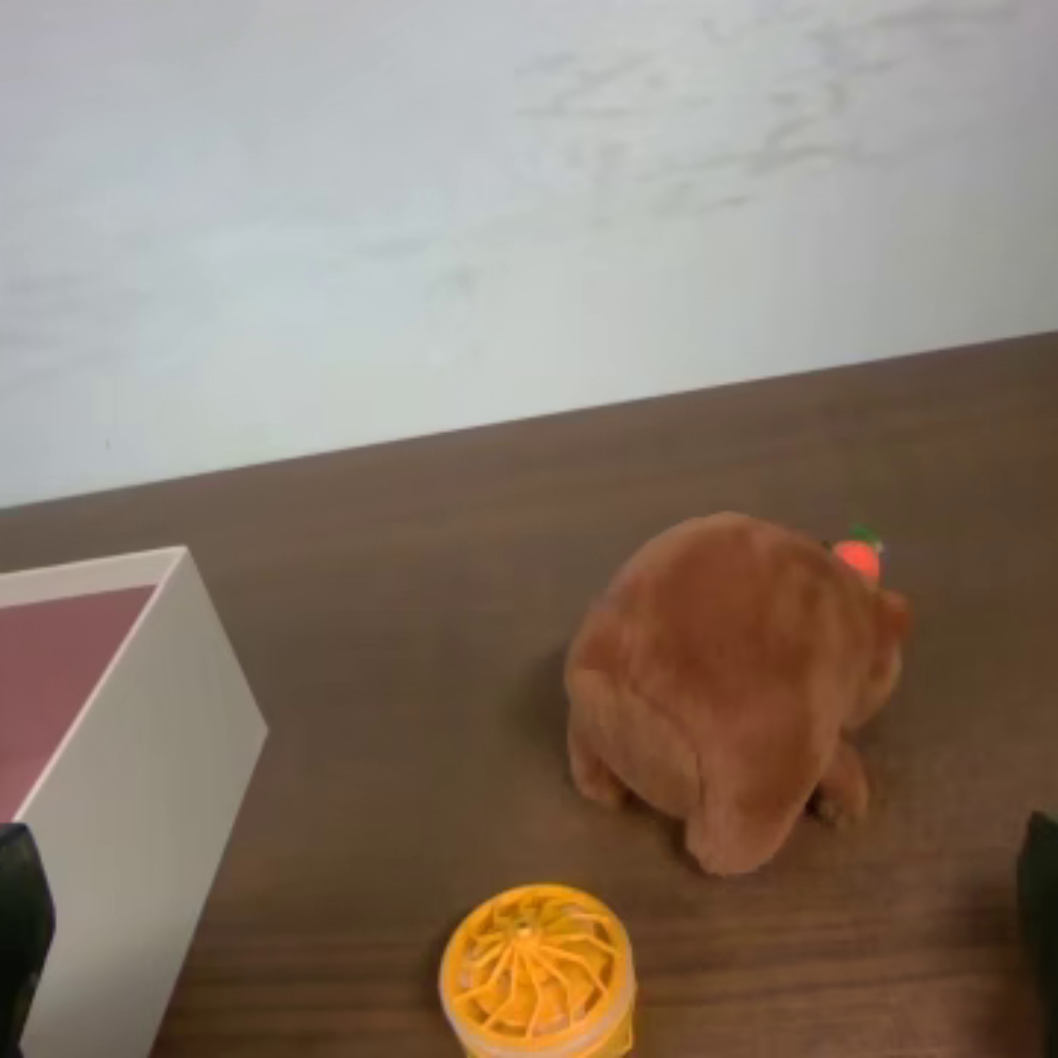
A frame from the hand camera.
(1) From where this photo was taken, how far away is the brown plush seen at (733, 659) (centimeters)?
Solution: 27.6 centimeters
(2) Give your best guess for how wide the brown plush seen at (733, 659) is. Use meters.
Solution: 0.101 meters
